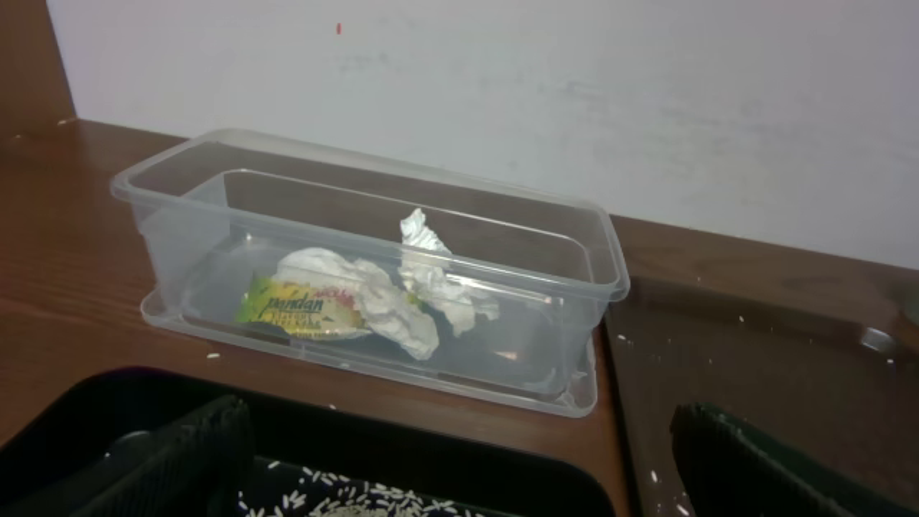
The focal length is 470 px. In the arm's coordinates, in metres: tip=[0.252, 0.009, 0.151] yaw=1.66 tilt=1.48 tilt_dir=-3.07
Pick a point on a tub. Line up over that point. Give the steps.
Tub: pixel (610, 266)
Going straight down, the gripper lands: below the picture
Gap right in the picture ≈ 0.107 m
Gap up in the picture ≈ 0.189 m
Picture right, in the arm's axes = (cos(yaw), sin(yaw)) = (cos(1.66), sin(1.66)) = (-0.089, 0.996)
Picture up, in the arm's axes = (-sin(yaw), cos(yaw)) = (-0.996, -0.089)
Move = gap right × picture right + gap up × picture up = 0.107 × (-0.089, 0.996) + 0.189 × (-0.996, -0.089) = (-0.198, 0.090) m
Target = tip + move = (0.252, 0.009) + (-0.198, 0.090) = (0.054, 0.099) m
Length of the move = √((-0.198)² + 0.090²) = 0.217 m
Lined up before moving (within 0.02 m)? 0.217 ≥ 0.02, so no
